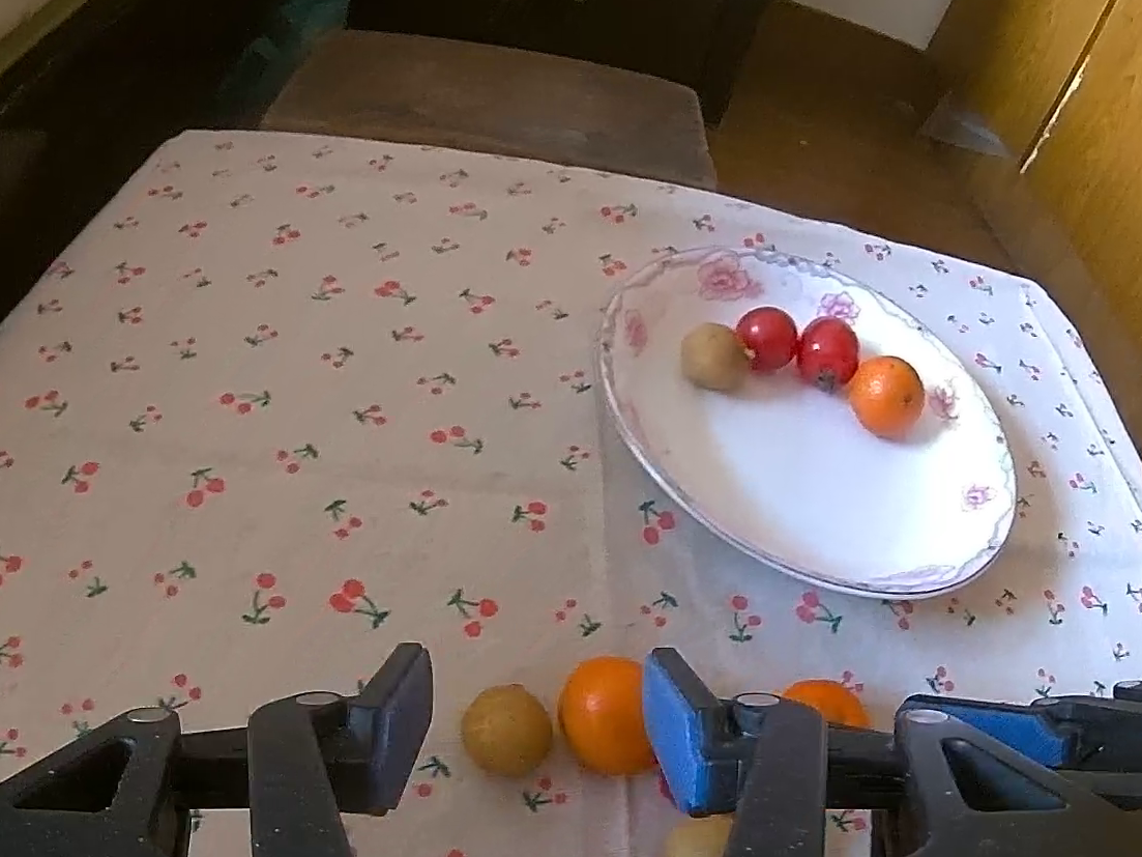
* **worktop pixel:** (297, 450)
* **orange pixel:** (606, 714)
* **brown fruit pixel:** (507, 730)
